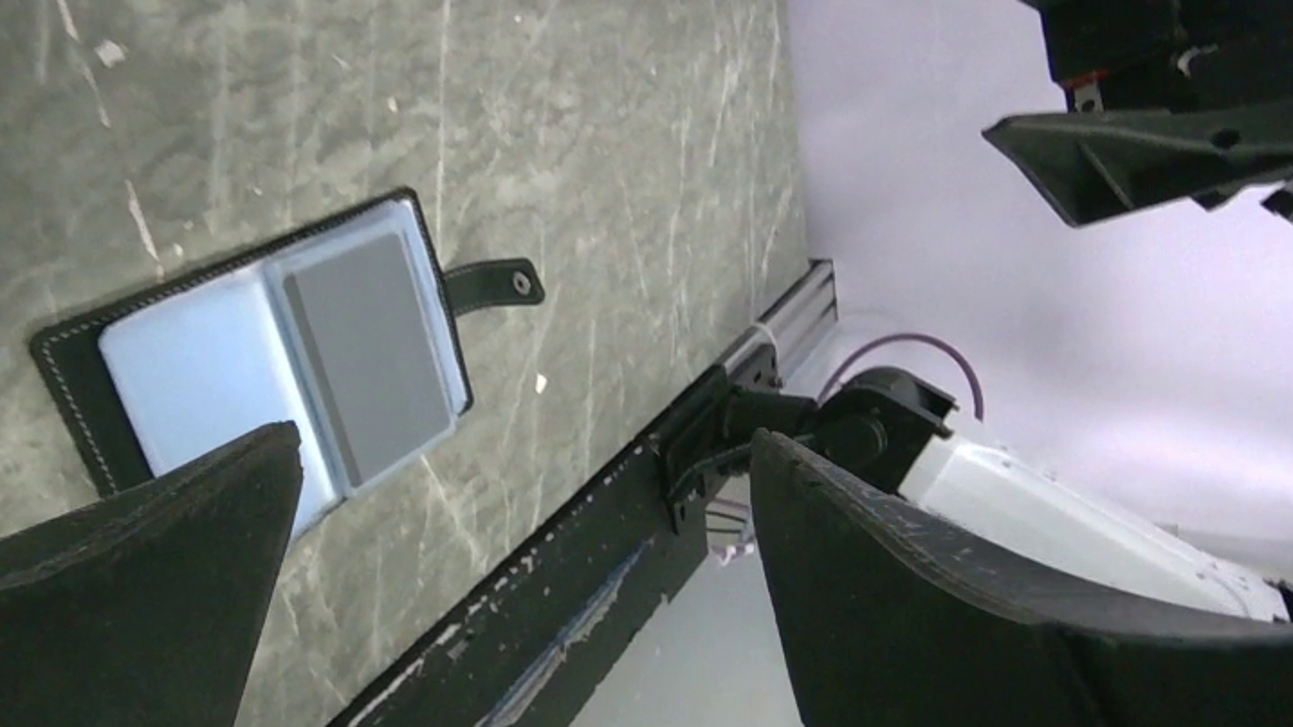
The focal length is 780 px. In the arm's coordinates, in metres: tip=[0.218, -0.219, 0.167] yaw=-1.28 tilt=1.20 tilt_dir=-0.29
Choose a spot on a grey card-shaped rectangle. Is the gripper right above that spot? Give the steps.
Grey card-shaped rectangle: at (356, 305)
Spot straight below the gripper: (148, 407)
Error right in the image ~ 0.075 m
Error up in the image ~ 0.035 m
Image right, in the arm's axes = (cos(yaw), sin(yaw)) = (cos(-1.28), sin(-1.28)) = (0.287, -0.958)
Image up, in the arm's axes = (-sin(yaw), cos(yaw)) = (0.958, 0.287)
Move = error right * image right + error up * image up = 0.075 * (0.287, -0.958) + 0.035 * (0.958, 0.287) = (0.055, -0.062) m
Goal = tip + move = (0.218, -0.219) + (0.055, -0.062) = (0.273, -0.281) m
Length of the move = sqrt(0.055**2 + (-0.062)**2) = 0.083 m
Lined up (within 0.02 m)? 0.083 >= 0.02, so no
